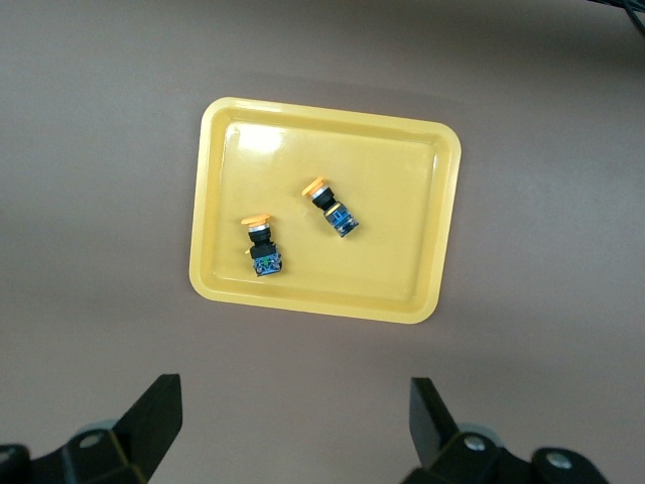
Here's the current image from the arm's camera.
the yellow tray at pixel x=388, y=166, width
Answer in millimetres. approximately 337 millimetres
